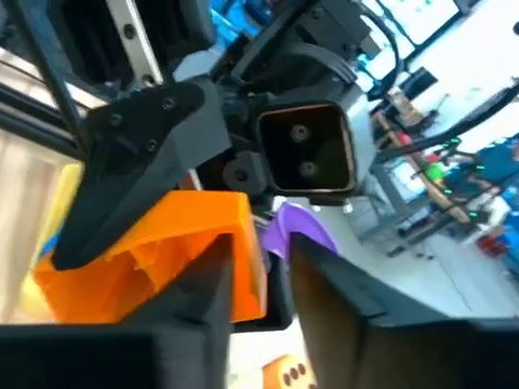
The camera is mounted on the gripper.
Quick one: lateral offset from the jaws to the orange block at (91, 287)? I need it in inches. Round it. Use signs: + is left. 2
